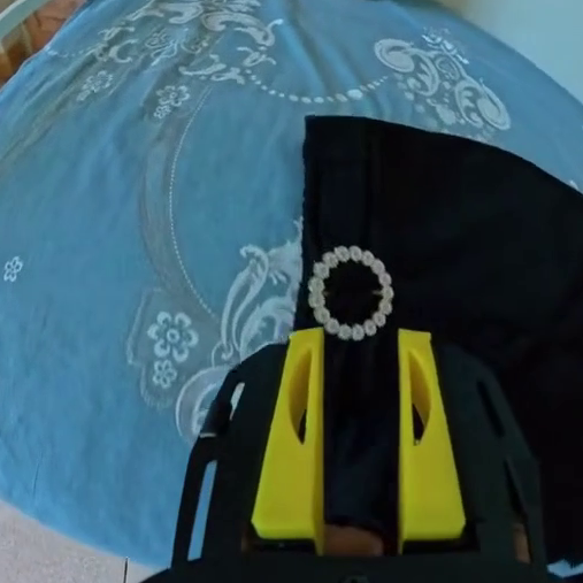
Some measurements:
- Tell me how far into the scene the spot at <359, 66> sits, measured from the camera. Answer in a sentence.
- Relative to the camera, the spot at <359, 66> sits at a depth of 40 cm.
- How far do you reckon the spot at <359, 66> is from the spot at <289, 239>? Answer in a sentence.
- A string stretched from the spot at <359, 66> to the spot at <289, 239> would measure 31 cm.
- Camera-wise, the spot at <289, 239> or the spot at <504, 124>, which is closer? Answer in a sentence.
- Checking the spot at <289, 239> against the spot at <504, 124>, the one with less depth is the spot at <289, 239>.
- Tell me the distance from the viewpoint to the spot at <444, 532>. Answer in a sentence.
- The estimated depth of the spot at <444, 532> from the camera is 5 cm.
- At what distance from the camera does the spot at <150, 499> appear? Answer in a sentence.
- In this image, the depth of the spot at <150, 499> is roughly 21 cm.
